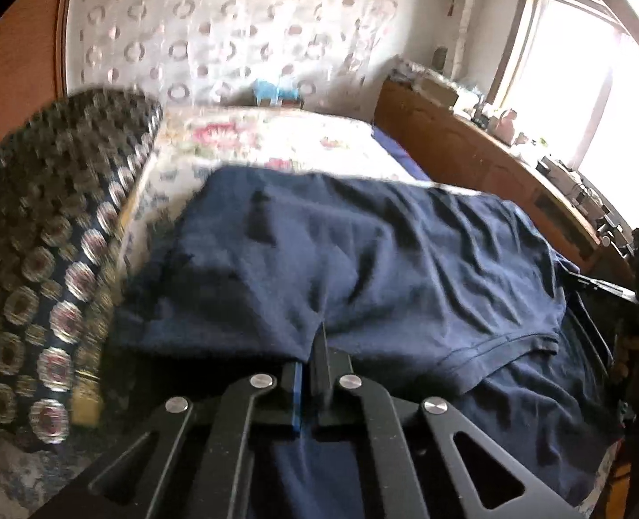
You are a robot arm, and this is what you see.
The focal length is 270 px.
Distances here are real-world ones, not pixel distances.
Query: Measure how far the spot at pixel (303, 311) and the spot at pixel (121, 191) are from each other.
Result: 0.120 m
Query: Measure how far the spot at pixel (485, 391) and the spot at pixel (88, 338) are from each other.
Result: 0.221 m
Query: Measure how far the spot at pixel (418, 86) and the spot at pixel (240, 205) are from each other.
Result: 1.909 m
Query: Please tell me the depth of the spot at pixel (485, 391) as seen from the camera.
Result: 0.144 m
